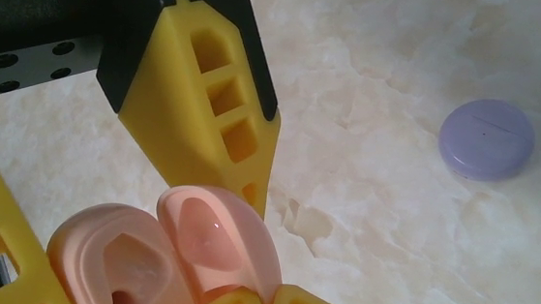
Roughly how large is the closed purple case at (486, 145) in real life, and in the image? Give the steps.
Physical size: about 4.8 cm
Edge pixels: (486, 99), (486, 180)
Size in pixels = 180 - 99 = 81 px
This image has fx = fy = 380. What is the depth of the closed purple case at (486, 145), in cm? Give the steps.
Distance = focal length * physical size / size in pixels = 380 * 4.8 / 81 = 22.5 cm
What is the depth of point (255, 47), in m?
0.100
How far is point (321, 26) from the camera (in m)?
0.317
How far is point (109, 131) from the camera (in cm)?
40.4
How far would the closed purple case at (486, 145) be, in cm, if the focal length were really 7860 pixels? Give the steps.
Distance = focal length * physical size / size in pixels = 7860 * 4.8 / 81 = 465.8 cm
